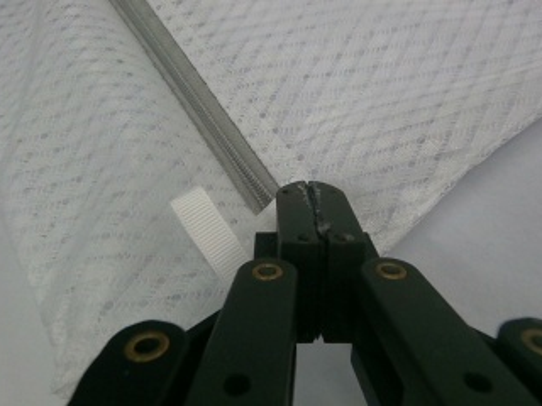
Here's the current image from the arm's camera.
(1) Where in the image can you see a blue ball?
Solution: not in the image
(2) How much is the distance from the surface at (332, 93) to the surface at (222, 49), in inches? Leave out the unit.
Solution: 2.0
(3) If I drew a straight line from the surface at (88, 126) to the surface at (346, 210), how long would it be, in inches? Leave out the unit.
Solution: 3.9
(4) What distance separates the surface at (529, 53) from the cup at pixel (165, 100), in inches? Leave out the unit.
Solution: cup not found
(5) Please estimate how far the zipper at pixel (199, 102) lies from the surface at (224, 100). (in inches) Leave out the unit.
Solution: 0.4
